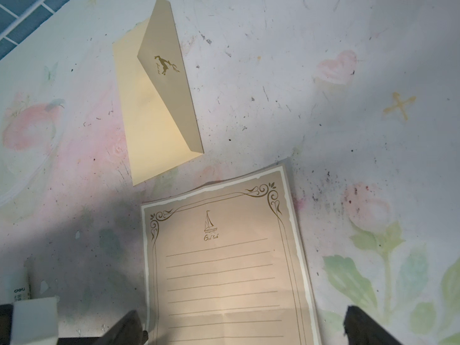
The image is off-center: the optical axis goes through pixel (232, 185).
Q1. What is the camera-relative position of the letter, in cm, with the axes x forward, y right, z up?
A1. (22.8, -1.4, -8.1)

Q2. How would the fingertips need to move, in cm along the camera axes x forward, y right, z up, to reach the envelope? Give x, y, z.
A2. (19.6, -11.9, 15.7)

